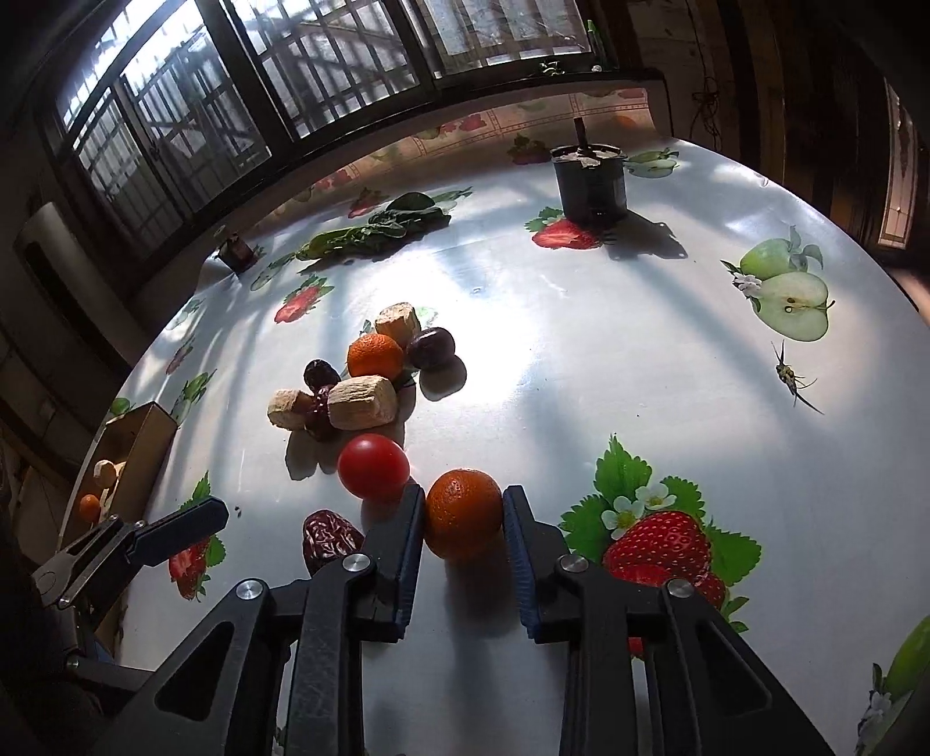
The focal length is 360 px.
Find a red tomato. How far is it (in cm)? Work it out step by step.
Position in the image: (372, 468)
Edges: (357, 496), (389, 439)
Size in the image = √((389 - 357)² + (496 - 439)²) = 65 px
True size ≈ 2.8 cm
Depth = focal length · true size / size in the image = 360 · 2.8 / 65 = 15.5 cm
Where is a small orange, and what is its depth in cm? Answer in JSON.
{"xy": [463, 502], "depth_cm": 11.2}
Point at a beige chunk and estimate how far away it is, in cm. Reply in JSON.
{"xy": [363, 402], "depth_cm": 17.1}
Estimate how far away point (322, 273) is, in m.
0.362
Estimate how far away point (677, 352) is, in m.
0.155
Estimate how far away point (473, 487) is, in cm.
11.6
